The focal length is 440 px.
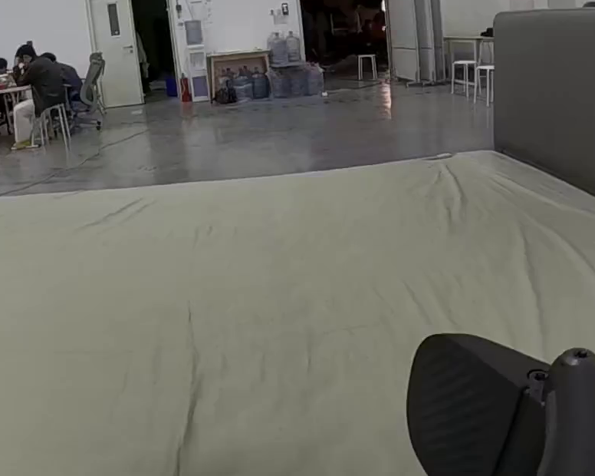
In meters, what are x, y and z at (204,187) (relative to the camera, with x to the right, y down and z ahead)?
(-0.308, -0.165, 1.424)

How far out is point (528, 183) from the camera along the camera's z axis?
4.170 ft

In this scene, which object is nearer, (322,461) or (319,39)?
(322,461)

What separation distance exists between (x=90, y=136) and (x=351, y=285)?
4818 millimetres

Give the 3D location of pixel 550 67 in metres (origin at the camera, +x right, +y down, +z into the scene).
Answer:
(0.826, -0.459, 1.186)

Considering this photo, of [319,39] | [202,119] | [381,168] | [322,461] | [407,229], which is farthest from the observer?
[319,39]

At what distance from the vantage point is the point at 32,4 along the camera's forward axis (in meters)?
5.386

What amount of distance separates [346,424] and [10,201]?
1.376m

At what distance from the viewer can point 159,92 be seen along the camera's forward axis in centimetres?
689.5

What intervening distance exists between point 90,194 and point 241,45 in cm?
590.6

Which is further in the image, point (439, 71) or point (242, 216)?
point (439, 71)

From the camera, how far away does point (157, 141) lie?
436.4 centimetres

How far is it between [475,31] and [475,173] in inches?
286.34

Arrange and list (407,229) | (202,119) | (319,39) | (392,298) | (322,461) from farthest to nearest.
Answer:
(319,39) > (202,119) > (407,229) > (392,298) > (322,461)

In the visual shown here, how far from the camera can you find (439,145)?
3.730 meters

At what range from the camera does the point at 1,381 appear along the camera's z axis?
583 mm

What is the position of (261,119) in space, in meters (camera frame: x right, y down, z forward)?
(-0.408, -1.414, 5.112)

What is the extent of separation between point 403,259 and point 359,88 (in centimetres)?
633.0

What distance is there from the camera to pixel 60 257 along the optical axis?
3.189ft

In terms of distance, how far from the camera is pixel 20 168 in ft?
11.712

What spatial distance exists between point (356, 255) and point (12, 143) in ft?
16.940

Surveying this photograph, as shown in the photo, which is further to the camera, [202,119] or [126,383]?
[202,119]

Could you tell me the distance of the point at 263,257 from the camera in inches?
39.10
